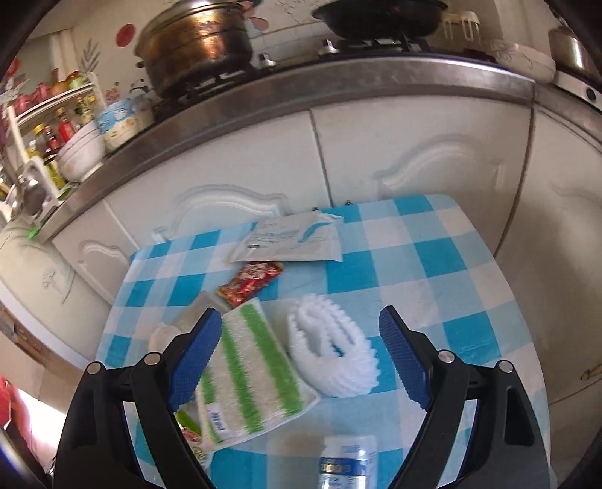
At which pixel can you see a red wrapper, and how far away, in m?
(250, 282), 0.257 m

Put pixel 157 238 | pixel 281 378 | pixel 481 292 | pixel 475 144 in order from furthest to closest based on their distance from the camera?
pixel 157 238 > pixel 475 144 > pixel 481 292 > pixel 281 378

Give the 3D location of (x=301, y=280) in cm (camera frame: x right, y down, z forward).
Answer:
(-0.1, 3.6, 26.6)

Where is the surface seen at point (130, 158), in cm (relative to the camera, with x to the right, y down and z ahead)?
(-25.5, -13.4, 25.2)

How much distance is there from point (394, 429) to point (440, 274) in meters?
0.169

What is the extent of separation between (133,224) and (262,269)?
31.4 centimetres

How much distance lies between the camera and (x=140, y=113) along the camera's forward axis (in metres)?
0.443

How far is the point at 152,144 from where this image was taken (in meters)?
0.243

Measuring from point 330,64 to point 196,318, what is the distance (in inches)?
13.00

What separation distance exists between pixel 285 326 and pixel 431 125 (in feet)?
1.068

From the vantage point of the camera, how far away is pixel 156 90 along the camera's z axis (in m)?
0.347

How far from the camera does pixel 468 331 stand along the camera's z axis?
0.564 feet

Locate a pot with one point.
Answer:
[195,41]

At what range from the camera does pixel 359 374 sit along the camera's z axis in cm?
13.8

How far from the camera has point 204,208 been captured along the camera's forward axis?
1.168 ft

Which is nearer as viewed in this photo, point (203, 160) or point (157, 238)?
point (203, 160)

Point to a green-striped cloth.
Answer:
(248, 372)

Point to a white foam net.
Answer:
(335, 357)

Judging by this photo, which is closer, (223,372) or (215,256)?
(223,372)

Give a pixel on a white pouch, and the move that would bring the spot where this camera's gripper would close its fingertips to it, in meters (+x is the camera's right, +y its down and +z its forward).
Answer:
(289, 242), offset (-0.017, -0.044, 0.157)

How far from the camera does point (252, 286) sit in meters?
0.256

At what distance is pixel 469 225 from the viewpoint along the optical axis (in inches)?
10.27
